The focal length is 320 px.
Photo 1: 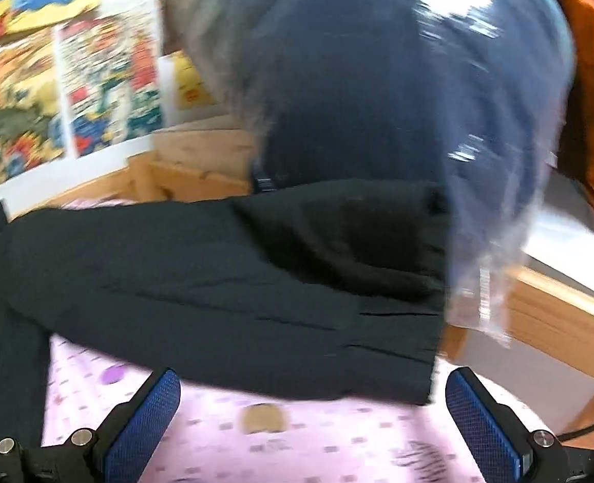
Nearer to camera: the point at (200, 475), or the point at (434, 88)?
The point at (200, 475) is closer to the camera.
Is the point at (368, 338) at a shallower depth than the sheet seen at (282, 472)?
No.
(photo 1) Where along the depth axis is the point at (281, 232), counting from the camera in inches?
6.3 inches or so.
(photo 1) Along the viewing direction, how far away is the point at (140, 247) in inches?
Somewhere near 8.4 inches.
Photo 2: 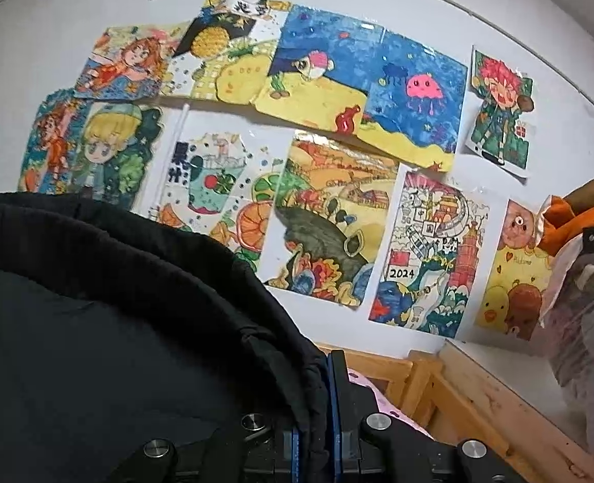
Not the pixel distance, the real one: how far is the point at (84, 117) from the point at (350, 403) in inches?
About 36.7 inches, straight-line.
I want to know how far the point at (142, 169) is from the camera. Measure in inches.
Close to 27.2 inches.
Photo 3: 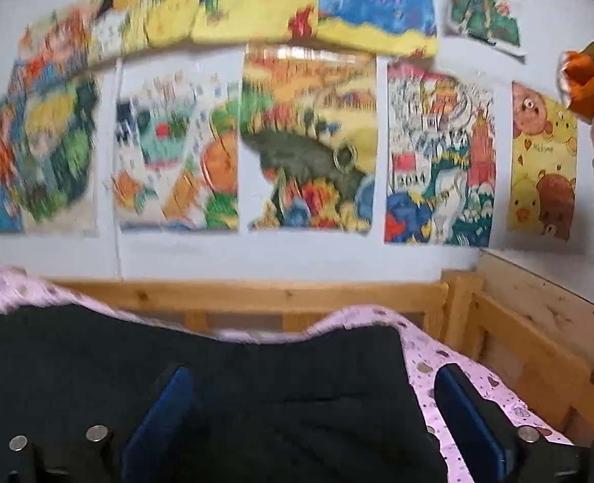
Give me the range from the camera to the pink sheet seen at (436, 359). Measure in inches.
12.3 inches or so.
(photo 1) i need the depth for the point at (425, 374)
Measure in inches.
4.3 inches, roughly.
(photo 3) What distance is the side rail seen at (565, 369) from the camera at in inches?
10.9 inches from the camera.
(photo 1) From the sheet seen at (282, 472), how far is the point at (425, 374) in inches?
About 2.6 inches.
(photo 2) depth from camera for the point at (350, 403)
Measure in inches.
I'd say 3.4 inches.
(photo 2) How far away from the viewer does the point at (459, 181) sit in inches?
Estimated at 28.1 inches.
